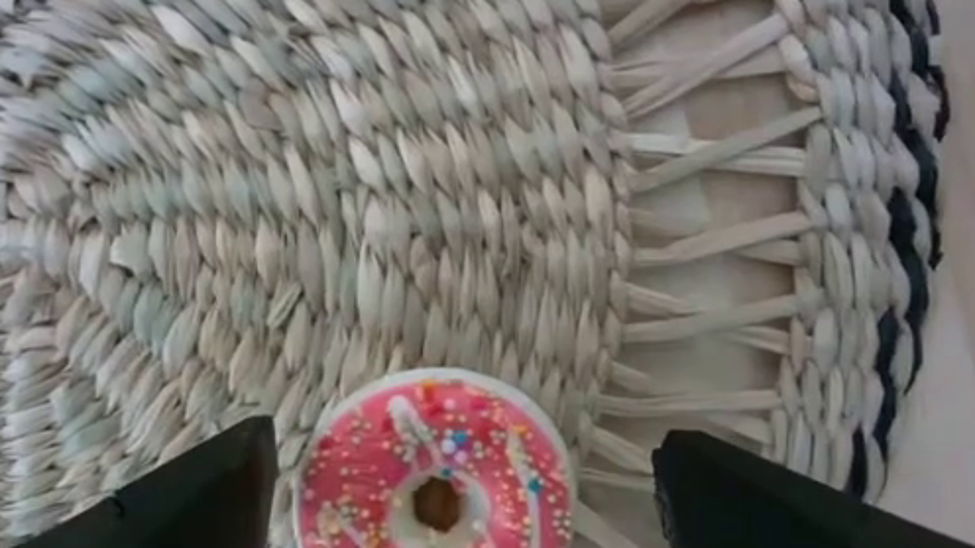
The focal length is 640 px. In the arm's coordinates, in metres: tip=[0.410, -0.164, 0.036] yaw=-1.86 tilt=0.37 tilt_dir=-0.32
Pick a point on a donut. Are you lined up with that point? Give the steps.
Donut: at (435, 509)
Where the gripper would land: (473, 448)
Gap right in the image ~ -0.006 m
Gap up in the image ~ -0.010 m
Image right, in the arm's axes = (cos(yaw), sin(yaw)) = (cos(-1.86), sin(-1.86)) = (-0.285, -0.958)
Image up, in the arm's axes = (-sin(yaw), cos(yaw)) = (0.958, -0.285)
Move = gap right * image right + gap up * image up = -0.006 * (-0.285, -0.958) + (-0.010) * (0.958, -0.285) = (-0.008, 0.009) m
Target = tip + move = (0.410, -0.164) + (-0.008, 0.009) = (0.402, -0.155) m
Length of the move = sqrt((-0.008)**2 + 0.009**2) = 0.012 m
Lined up (within 0.02 m)? 0.012 < 0.02, so yes
